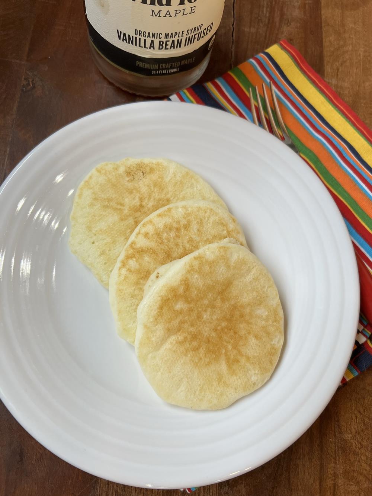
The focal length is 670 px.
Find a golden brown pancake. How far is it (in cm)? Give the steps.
Pixel: (209, 327)
Endpoints: (180, 405), (239, 245)
Apparent span = √((239 - 180)² + (405 - 245)²) = 171 px
Actual span ≈ 10.7 cm
Depth = focal length · actual span / apparent span = 670 · 10.7 / 171 = 41.9 cm
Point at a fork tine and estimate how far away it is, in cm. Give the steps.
Pixel: (279, 113)
Endpoints: (270, 81), (289, 140)
Apparent span = √((289 - 270)² + (140 - 81)²) = 62 px
Actual span ≈ 4.6 cm
Depth = focal length · actual span / apparent span = 670 · 4.6 / 62 = 49.7 cm
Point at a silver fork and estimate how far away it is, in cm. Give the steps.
Pixel: (270, 116)
Endpoints: (254, 86), (297, 154)
Apparent span = √((297 - 254)² + (154 - 86)²) = 80 px
Actual span ≈ 5.9 cm
Depth = focal length · actual span / apparent span = 670 · 5.9 / 80 = 49.4 cm
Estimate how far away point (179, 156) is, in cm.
47.0
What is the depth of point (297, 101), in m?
0.498
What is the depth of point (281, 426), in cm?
41.4
